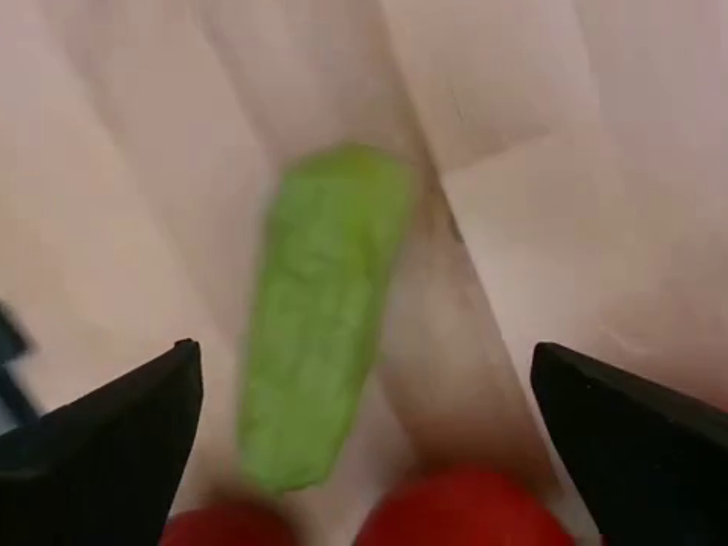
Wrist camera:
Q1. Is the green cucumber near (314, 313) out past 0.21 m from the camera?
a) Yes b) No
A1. b

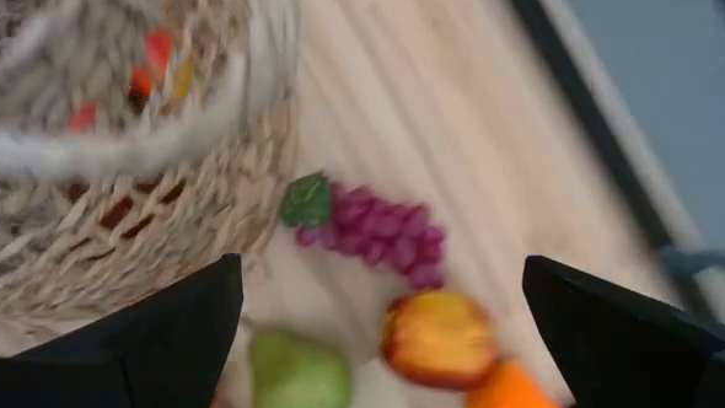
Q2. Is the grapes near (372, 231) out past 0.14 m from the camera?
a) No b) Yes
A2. b

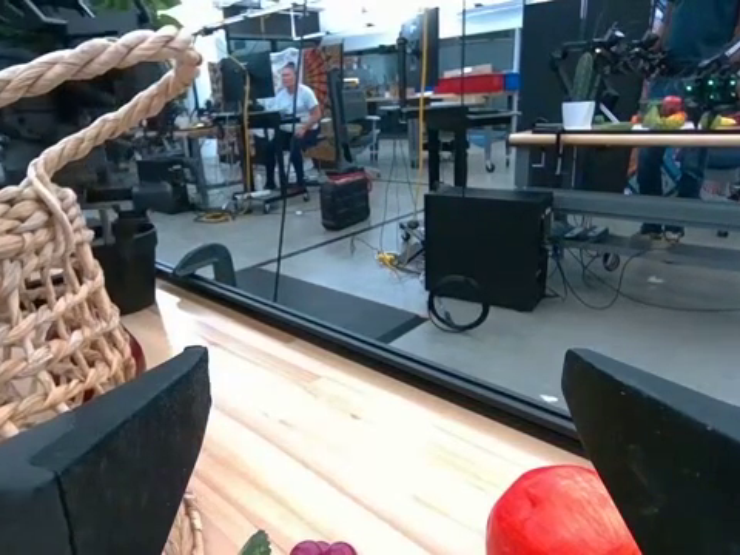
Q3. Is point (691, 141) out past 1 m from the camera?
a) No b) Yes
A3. b

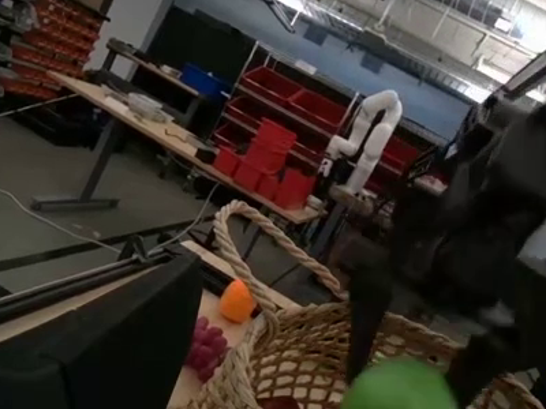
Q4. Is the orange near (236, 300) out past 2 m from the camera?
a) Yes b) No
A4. b

